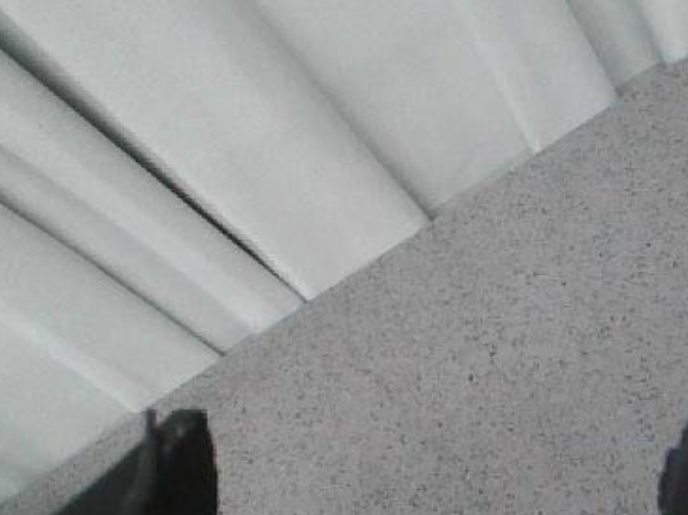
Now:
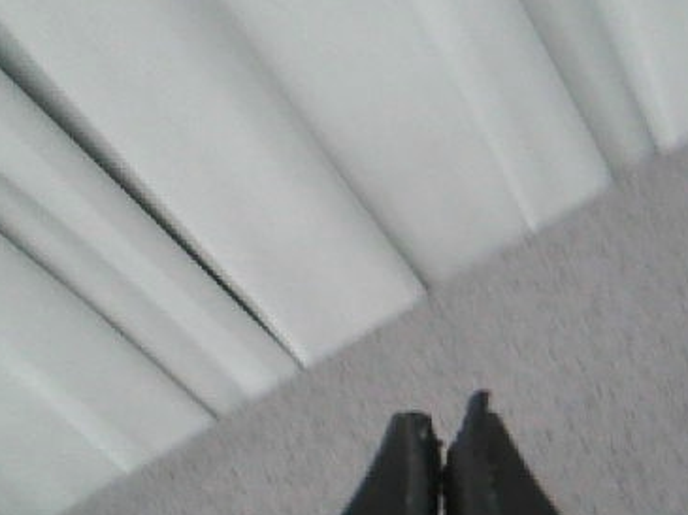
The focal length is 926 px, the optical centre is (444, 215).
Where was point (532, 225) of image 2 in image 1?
[536, 148]
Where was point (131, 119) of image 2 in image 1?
[111, 59]
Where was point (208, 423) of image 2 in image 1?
[215, 362]
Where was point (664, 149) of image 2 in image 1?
[671, 62]
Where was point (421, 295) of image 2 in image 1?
[424, 225]
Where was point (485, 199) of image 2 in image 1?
[486, 123]
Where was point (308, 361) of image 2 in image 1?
[312, 297]
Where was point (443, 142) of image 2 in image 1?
[442, 66]
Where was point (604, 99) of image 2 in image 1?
[607, 12]
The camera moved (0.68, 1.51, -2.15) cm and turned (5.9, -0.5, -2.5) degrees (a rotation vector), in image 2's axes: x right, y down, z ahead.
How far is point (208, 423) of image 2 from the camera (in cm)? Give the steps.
In image 1: (215, 362)
Lens distortion: small
With the camera's turn undone = (215, 362) rotated by (-5.9, 0.5, 2.5) degrees = (210, 451)
Shift in y = 451 - 423 = 28 px
Pixels from centre = 451 - 215 = 236 px
Depth = (focal length * move down - pixels from centre * move ahead) / shift = (926 * 1.51 - 236 * (-2.15)) / 28 = (1398.26 - (-507.4)) / 28 = 1905.66 / 28 = 68.1 cm
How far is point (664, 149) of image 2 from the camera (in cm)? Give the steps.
In image 1: (671, 62)
Lens distortion: small
With the camera's turn undone = (671, 62) rotated by (-5.9, 0.5, 2.5) degrees = (681, 168)
Shift in y = 168 - 149 = 19 px
Pixels from centre = 168 - 215 = -47 px
Depth = (focal length * move down - pixels from centre * move ahead) / shift = (926 * 1.51 - (-47) * (-2.15)) / 19 = (1398.26 - 101.05) / 19 = 1297.21 / 19 = 68.3 cm
